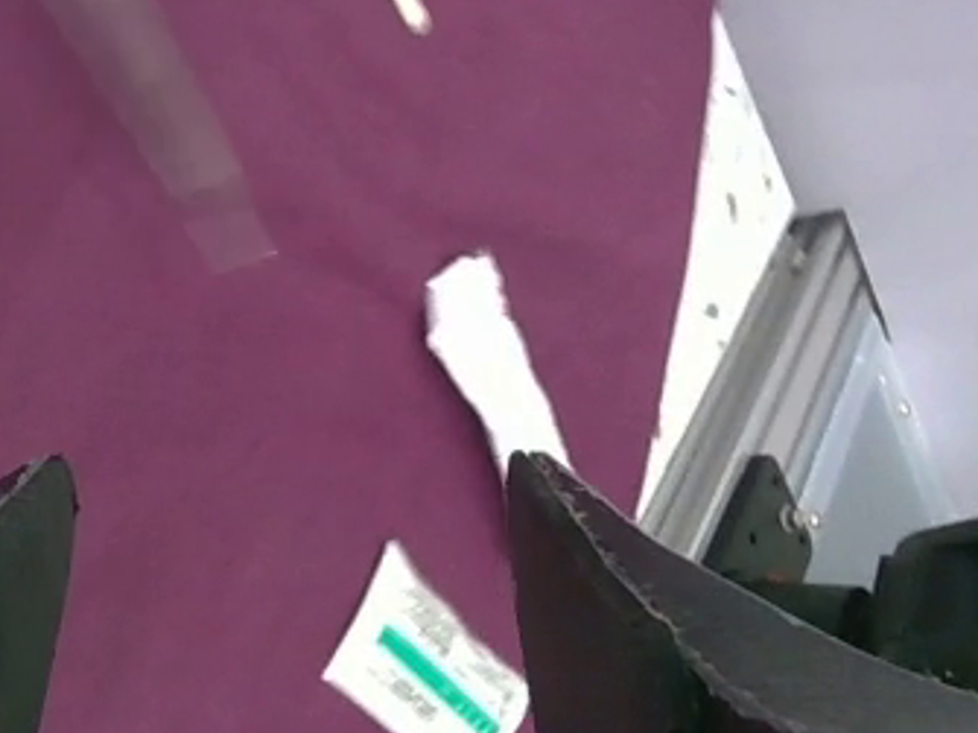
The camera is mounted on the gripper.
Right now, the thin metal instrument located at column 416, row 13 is 30 cm from the gripper tips.
